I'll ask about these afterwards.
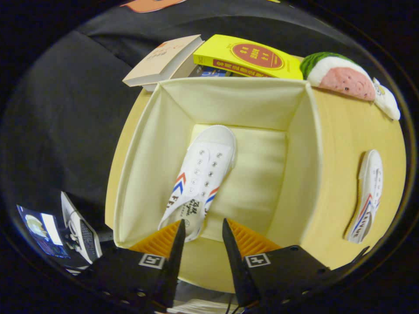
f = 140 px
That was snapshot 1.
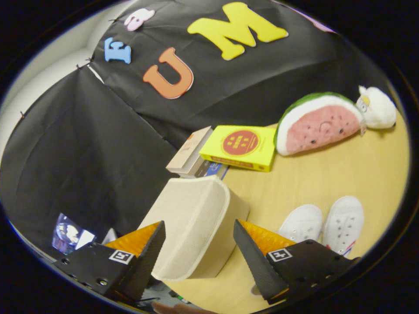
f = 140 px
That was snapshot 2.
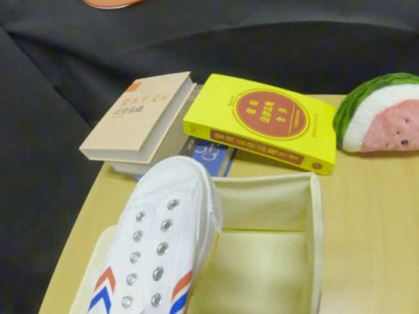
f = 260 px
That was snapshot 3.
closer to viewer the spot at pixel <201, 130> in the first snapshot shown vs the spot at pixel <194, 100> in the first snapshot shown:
spot at pixel <194, 100> in the first snapshot shown
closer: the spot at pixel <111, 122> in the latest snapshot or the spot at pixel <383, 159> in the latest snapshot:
spot at pixel <383, 159> in the latest snapshot
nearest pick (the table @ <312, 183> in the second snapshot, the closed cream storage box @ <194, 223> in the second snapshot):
closed cream storage box
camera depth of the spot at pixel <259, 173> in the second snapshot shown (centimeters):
42.4
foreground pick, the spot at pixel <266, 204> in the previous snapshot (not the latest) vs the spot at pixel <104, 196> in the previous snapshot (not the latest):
spot at pixel <266, 204> in the previous snapshot (not the latest)
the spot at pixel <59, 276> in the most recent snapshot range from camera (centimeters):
40.0
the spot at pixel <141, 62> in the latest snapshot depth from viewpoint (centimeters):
65.3
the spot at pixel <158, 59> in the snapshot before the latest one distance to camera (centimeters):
51.4
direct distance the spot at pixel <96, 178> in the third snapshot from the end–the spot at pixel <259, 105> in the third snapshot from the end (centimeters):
86.8
